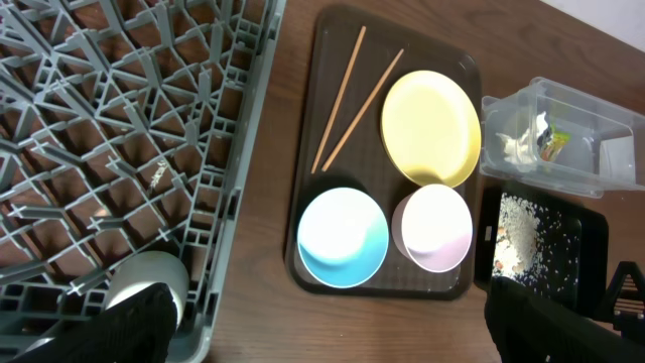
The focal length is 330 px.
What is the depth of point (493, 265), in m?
0.502
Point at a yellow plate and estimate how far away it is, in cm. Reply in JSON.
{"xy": [430, 132], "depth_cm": 52.0}
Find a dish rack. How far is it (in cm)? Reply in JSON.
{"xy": [135, 76], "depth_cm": 36.6}
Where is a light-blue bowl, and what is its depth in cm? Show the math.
Position in the image: (344, 233)
Edge pixels: (309, 204), (376, 271)
Apparent size = sqrt((376 - 309)^2 + (271 - 204)^2) = 95 px
Physical size: about 12.0 cm
Depth = focal length * physical size / apparent size = 330 * 12.0 / 95 = 41.7 cm
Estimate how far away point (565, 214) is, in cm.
61.0
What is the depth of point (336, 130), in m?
0.463
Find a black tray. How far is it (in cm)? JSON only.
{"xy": [361, 170], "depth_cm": 47.0}
